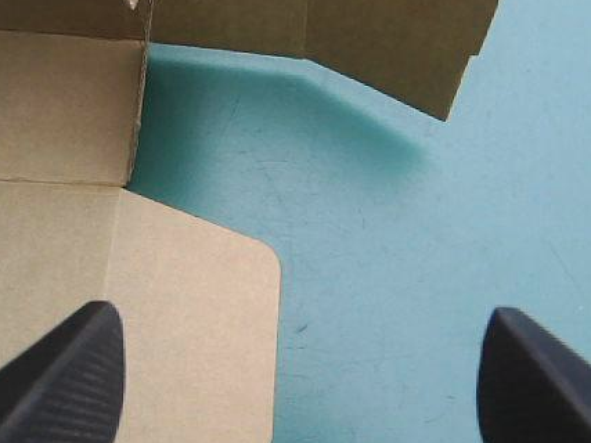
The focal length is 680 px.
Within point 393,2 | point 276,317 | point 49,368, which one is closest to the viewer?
point 49,368

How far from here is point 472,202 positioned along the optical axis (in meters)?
0.420

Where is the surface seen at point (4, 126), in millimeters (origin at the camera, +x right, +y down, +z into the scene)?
(-180, -59, 422)

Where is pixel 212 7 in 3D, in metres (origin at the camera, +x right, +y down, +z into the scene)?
(-0.048, -0.125, 0.392)

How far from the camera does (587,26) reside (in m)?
0.464

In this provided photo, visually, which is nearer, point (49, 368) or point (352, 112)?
point (49, 368)

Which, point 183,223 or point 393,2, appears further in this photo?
point 183,223

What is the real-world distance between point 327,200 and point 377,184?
3.3cm

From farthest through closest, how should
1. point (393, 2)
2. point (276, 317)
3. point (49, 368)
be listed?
point (276, 317) > point (393, 2) > point (49, 368)

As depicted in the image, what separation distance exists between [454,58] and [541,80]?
12.1cm

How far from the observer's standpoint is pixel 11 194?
408 millimetres

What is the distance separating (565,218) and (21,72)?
0.352 m

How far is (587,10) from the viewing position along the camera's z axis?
0.468 metres

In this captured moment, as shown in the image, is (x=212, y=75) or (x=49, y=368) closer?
(x=49, y=368)

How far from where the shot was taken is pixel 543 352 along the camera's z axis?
103mm

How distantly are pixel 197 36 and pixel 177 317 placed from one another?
0.572 feet

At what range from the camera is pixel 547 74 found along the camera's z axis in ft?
1.480

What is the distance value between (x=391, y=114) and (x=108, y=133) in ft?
0.588

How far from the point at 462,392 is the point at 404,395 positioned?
0.032 meters

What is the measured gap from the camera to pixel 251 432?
14.74 inches

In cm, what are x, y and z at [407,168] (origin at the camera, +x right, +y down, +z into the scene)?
(7.0, -3.3, 42.6)

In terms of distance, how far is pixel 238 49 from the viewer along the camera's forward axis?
17.07 inches

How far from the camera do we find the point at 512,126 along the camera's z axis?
1.436 feet
